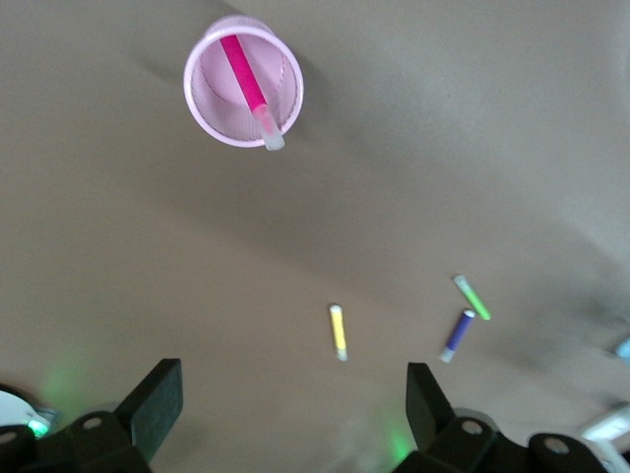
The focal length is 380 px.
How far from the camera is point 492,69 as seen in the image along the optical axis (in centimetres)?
41.6

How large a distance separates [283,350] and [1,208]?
1.388ft

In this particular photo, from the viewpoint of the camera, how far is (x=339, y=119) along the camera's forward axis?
41.9 cm

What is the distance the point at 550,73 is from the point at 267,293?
17.60 inches

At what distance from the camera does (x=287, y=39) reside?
36.2 cm

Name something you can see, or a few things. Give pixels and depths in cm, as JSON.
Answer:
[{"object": "pink marker", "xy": [244, 74], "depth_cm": 31.7}]

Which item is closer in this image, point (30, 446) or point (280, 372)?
point (30, 446)

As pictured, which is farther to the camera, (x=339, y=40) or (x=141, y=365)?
(x=141, y=365)

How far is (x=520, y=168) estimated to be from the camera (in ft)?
1.652

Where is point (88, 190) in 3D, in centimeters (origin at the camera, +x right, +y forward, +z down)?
(-25.1, 41.3, -5.4)

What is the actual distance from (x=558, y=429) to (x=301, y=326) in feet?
3.011

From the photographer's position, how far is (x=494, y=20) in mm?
386

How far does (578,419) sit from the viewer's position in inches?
40.96

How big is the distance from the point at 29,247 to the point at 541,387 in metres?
1.030

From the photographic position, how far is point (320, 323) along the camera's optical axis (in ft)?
2.008

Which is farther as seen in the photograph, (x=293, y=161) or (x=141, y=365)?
(x=141, y=365)

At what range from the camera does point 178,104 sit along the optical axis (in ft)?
1.243

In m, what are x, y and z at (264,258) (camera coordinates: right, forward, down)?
(-0.072, 0.513, 0.024)
